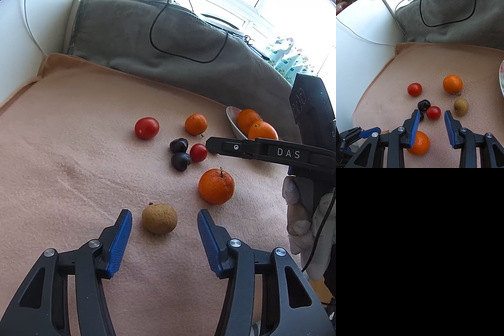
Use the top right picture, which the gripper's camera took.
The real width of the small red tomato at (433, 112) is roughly 26 mm.
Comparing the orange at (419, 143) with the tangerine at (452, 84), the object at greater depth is the tangerine.
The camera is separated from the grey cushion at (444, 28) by 215 mm.
